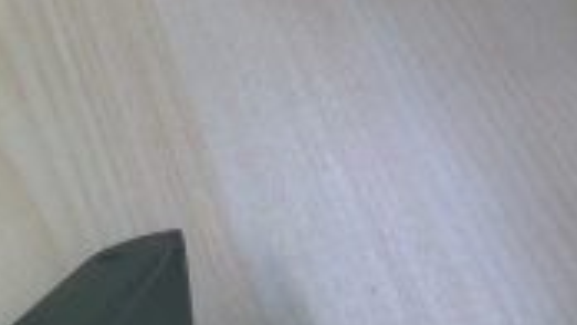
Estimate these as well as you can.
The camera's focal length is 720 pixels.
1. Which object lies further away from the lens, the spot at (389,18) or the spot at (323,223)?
the spot at (389,18)
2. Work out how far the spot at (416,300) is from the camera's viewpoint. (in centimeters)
10.5 cm
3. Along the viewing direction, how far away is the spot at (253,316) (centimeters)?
10.7 cm
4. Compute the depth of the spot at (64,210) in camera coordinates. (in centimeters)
12.3 cm
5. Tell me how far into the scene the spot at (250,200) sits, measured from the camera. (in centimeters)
11.9 cm
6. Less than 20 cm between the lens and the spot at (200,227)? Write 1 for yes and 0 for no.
1
